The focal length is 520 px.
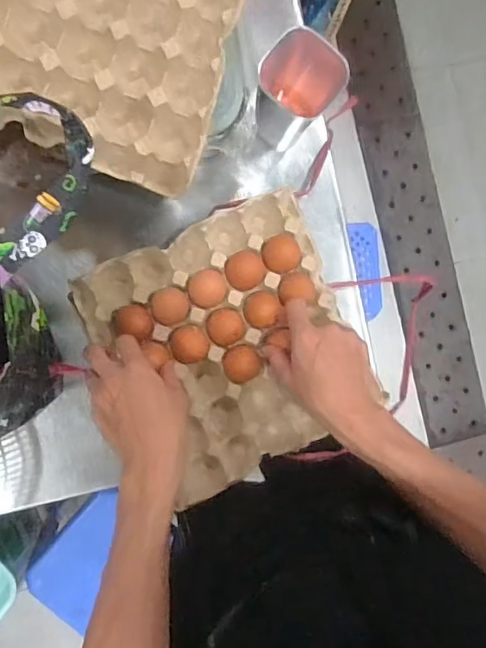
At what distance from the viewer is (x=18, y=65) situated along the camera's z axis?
486 millimetres

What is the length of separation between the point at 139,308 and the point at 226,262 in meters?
0.11

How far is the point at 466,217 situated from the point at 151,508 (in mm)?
1430

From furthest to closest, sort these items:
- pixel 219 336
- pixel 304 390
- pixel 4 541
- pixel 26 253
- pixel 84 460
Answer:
pixel 4 541
pixel 84 460
pixel 219 336
pixel 304 390
pixel 26 253

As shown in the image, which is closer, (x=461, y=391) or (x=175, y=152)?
(x=175, y=152)

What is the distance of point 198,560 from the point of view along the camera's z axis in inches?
20.80

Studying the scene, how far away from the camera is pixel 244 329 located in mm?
605

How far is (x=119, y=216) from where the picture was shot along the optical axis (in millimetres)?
773

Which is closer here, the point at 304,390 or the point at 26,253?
the point at 26,253

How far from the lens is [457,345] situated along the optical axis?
60.69 inches

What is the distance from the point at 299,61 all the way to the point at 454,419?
1.20 metres

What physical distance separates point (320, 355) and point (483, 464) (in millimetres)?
1265

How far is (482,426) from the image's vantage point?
1542mm

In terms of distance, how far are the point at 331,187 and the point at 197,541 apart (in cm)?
47.9

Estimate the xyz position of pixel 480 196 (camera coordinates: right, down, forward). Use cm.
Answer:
(70.9, -37.6, 156.6)

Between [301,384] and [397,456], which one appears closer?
[397,456]

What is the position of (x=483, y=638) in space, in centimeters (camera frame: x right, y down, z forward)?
(19.0, 24.8, 39.9)

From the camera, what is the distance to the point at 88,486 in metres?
0.66

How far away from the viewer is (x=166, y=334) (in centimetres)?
60.5

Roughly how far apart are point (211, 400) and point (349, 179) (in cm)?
111.5

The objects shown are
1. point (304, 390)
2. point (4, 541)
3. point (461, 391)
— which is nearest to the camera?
point (304, 390)

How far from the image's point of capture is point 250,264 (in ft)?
2.03

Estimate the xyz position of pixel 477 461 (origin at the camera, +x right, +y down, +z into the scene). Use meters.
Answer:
(0.697, 0.411, 1.525)
